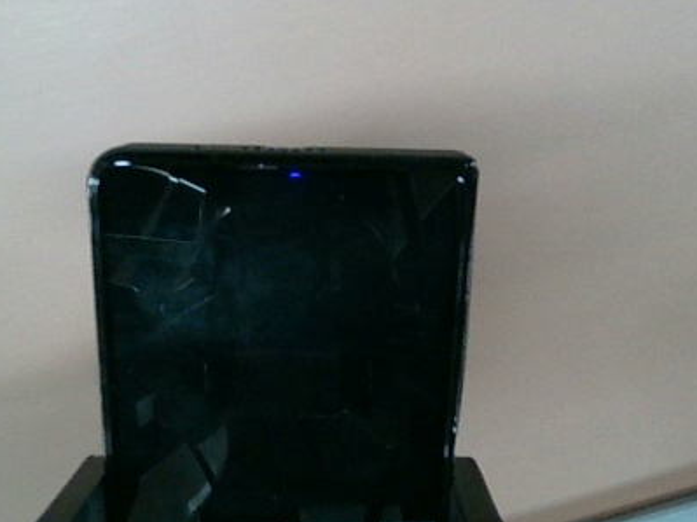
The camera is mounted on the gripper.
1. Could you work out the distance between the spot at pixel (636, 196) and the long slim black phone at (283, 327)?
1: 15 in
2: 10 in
2
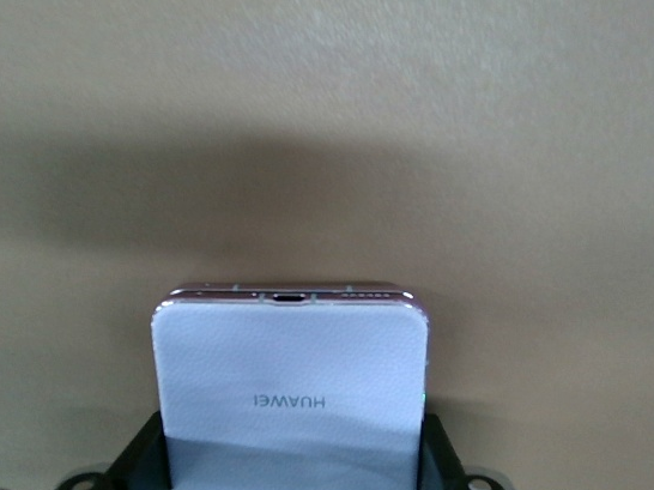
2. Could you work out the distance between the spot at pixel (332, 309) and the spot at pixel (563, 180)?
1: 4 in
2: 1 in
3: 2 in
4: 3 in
4
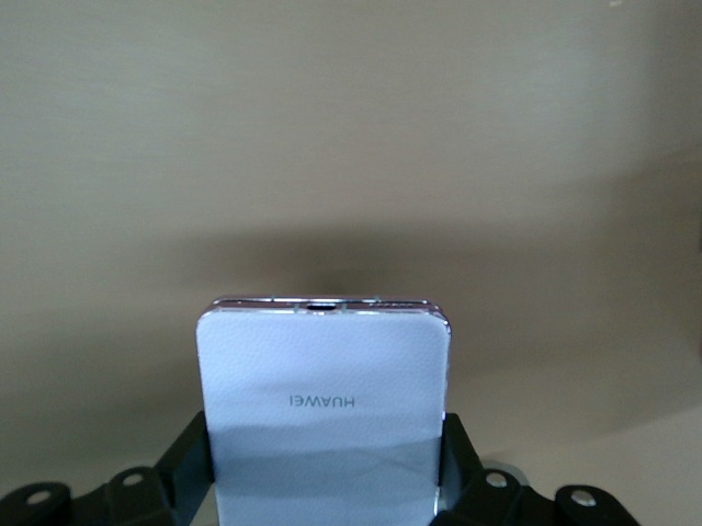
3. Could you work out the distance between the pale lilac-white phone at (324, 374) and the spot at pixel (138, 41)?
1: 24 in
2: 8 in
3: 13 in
2
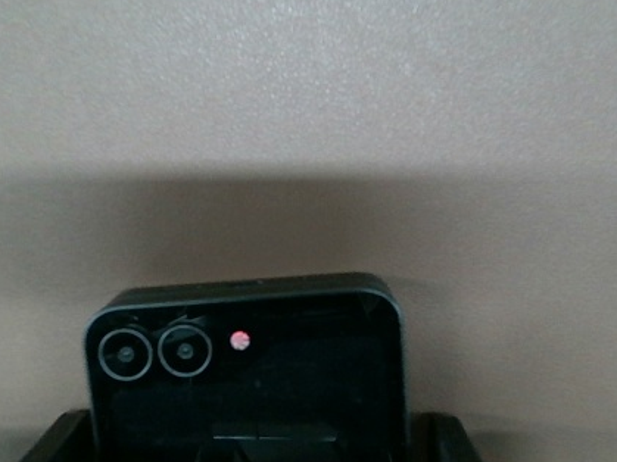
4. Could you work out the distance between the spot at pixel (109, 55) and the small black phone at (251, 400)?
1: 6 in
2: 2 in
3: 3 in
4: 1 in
3
